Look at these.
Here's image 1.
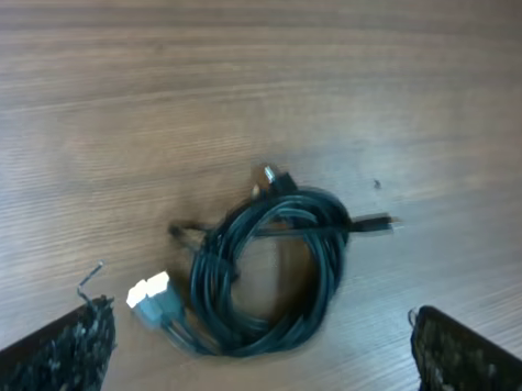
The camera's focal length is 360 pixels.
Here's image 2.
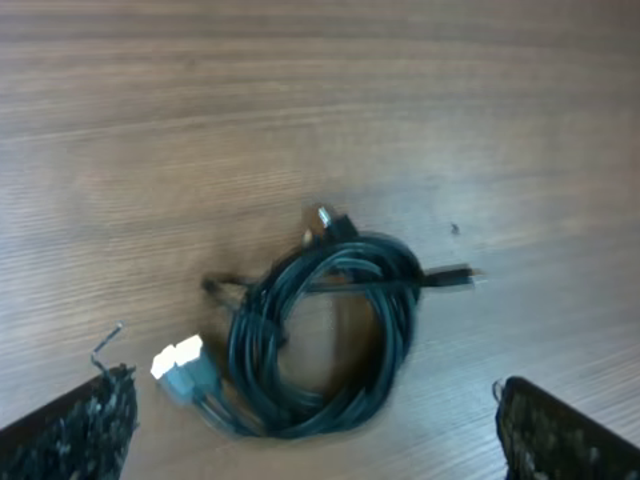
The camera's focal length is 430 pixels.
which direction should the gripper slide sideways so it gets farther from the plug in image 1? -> right
